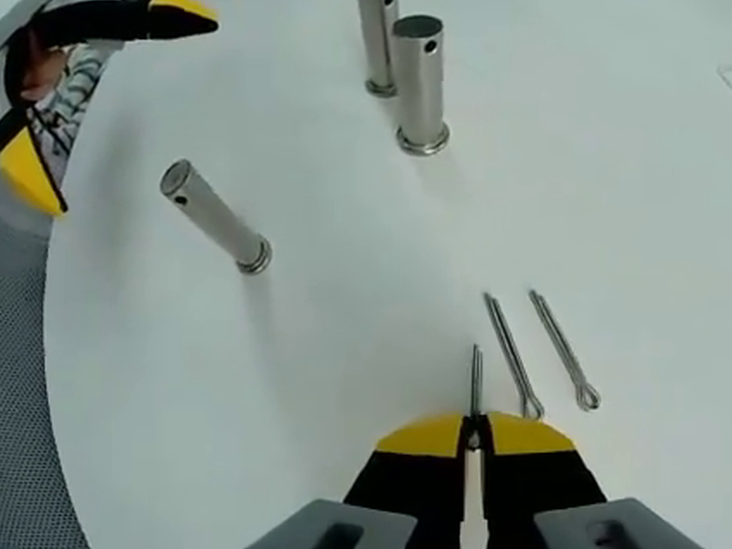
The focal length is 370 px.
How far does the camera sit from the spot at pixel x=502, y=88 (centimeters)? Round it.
18
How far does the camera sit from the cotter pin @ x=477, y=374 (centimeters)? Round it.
13
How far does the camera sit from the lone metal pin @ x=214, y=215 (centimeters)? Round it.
12
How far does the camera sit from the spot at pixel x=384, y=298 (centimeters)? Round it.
15
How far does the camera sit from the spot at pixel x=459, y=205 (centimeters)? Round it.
15
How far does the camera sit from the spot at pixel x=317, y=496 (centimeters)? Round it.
12
